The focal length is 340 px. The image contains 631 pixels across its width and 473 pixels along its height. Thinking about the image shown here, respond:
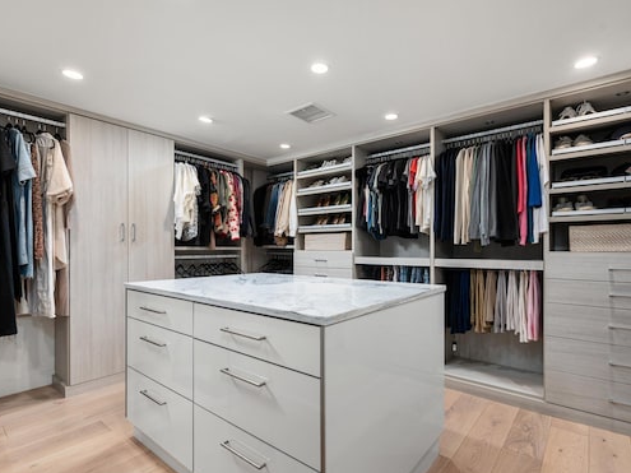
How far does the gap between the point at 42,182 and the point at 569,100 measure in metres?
3.93

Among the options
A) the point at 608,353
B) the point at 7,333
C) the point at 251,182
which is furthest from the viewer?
the point at 251,182

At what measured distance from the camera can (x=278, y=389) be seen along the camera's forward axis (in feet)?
3.71

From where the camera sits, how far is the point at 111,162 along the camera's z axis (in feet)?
9.79

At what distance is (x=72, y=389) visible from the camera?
2.65 metres

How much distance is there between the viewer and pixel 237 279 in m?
2.19

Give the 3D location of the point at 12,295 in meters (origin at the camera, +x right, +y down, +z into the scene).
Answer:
(-2.11, 0.41, 2.41)

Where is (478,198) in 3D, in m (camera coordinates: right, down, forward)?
(1.31, -0.30, 2.66)

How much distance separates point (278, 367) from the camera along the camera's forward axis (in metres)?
1.14

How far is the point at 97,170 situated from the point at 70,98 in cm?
55

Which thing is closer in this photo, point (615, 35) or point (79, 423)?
point (615, 35)

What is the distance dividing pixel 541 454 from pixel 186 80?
315 centimetres

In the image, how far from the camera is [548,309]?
225 cm

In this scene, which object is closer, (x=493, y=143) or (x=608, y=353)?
(x=608, y=353)

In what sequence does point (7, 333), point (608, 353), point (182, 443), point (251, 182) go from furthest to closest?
point (251, 182)
point (7, 333)
point (608, 353)
point (182, 443)

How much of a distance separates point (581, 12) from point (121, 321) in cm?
372

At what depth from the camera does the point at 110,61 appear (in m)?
2.11

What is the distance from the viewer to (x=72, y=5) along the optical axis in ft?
5.39

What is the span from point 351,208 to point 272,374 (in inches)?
101

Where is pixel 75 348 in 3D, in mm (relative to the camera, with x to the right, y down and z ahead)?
(-1885, 891, 2698)

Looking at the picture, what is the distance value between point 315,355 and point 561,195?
7.94 feet
